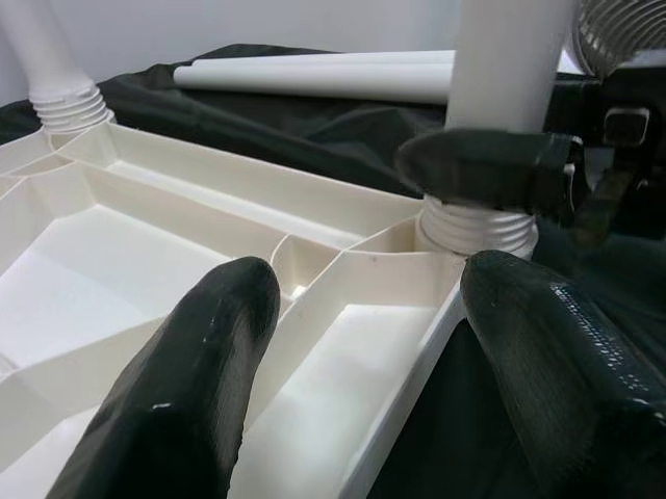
Depth of the point at [364, 133] minus depth of the point at [648, 347] in inches? Number only. 7.6
what depth is the point at [426, 358] at
(in inches) Number only. 6.2
dist the point at [237, 373] to the point at [648, 347] in inches? Number only. 7.1
Give me the range from the camera to the point at [438, 419]. (in inches) Number only. 6.0
How big is the depth gap between the point at [122, 316] and the point at [237, 373] in inches? Number only. 5.3
Next, the distance between the point at [364, 133] and the point at [438, 419]. (in inches) Number only. 10.6
